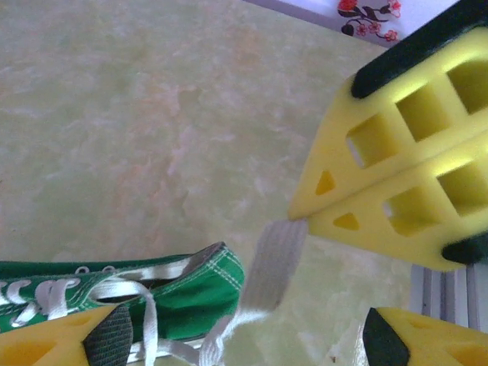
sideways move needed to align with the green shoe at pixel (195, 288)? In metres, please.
0.035m to the left

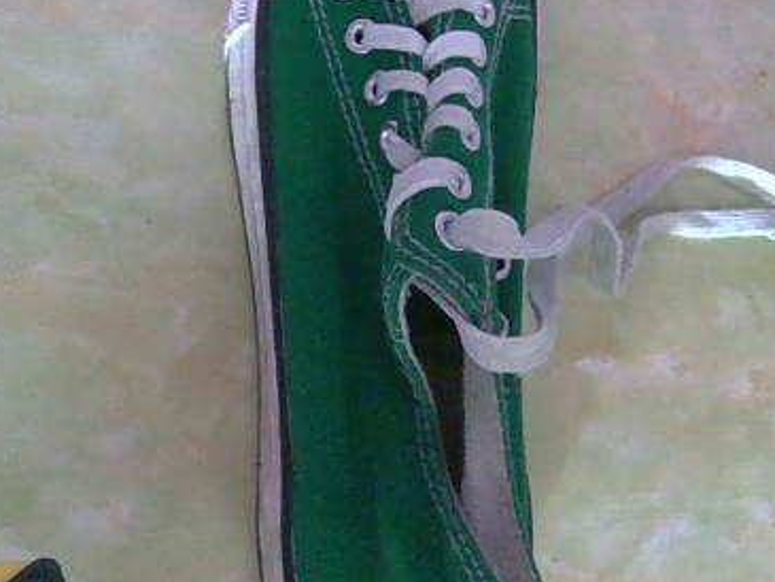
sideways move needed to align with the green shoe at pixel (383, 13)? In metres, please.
0.017m to the left

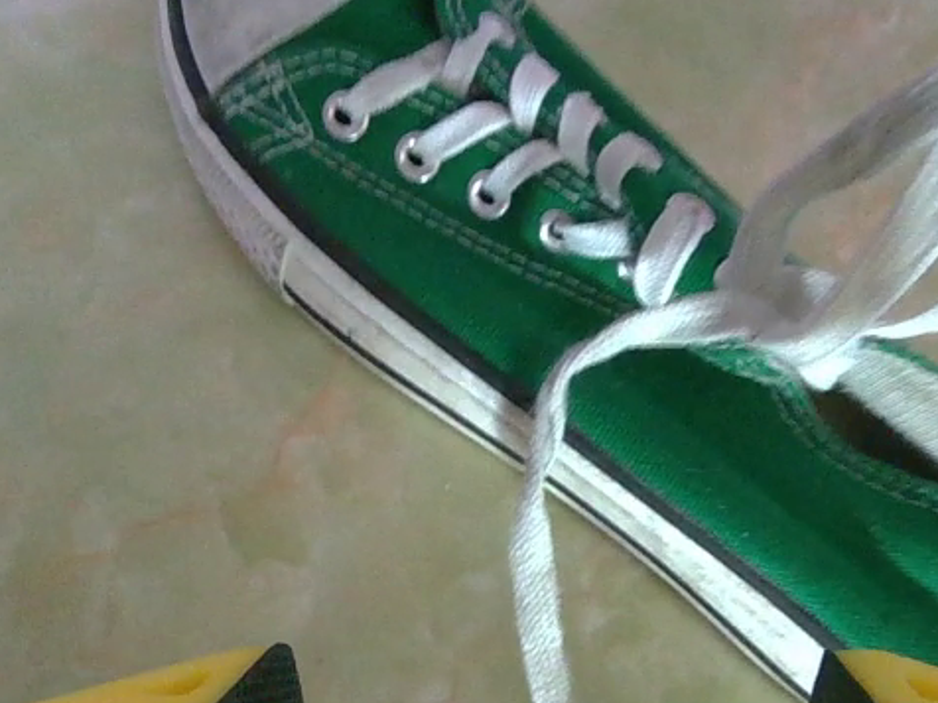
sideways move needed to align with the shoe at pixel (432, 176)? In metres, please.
0.027m to the left

